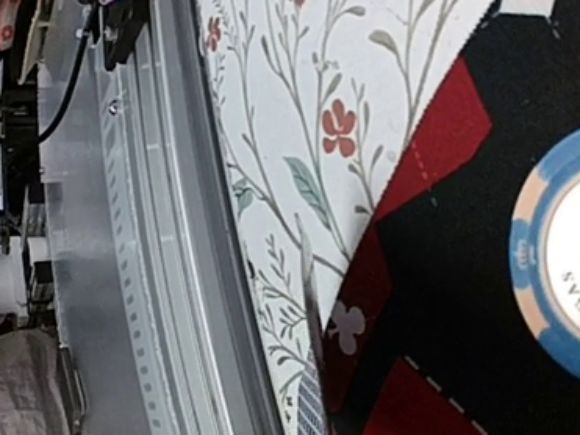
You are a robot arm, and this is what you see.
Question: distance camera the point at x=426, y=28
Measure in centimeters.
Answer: 11.3 cm.

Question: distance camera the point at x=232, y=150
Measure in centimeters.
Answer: 19.5 cm.

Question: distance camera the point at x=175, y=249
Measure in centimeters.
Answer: 25.0 cm.

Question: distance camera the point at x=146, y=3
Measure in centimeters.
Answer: 27.7 cm.

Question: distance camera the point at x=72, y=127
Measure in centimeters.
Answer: 47.4 cm.

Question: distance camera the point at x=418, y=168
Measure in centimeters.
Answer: 11.5 cm.

